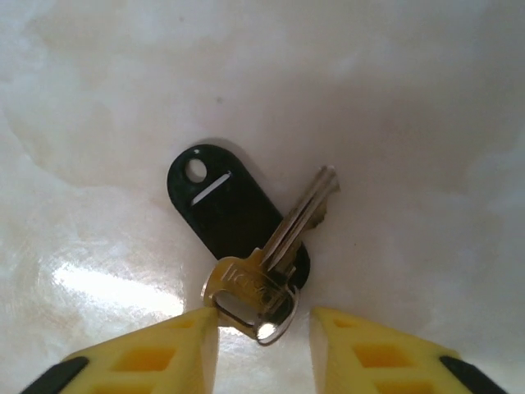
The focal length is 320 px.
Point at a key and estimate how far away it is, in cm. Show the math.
Position in the image: (252, 295)
Edges: (233, 326), (332, 167)
Apparent size = √((332 − 233)² + (326 − 167)²) = 187 px
True size ≈ 5.2 cm
Distance = focal length × true size ÷ apparent size = 320 × 5.2 ÷ 187 = 8.9 cm
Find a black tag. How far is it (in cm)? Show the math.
Position in the image: (225, 207)
Edges: (182, 152), (257, 246)
Apparent size = √((257 − 182)² + (246 − 152)²) = 120 px
True size ≈ 3.2 cm
Distance = focal length × true size ÷ apparent size = 320 × 3.2 ÷ 120 = 8.5 cm
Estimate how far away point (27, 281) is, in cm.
10.1
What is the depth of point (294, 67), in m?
0.08
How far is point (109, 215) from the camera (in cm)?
9.2
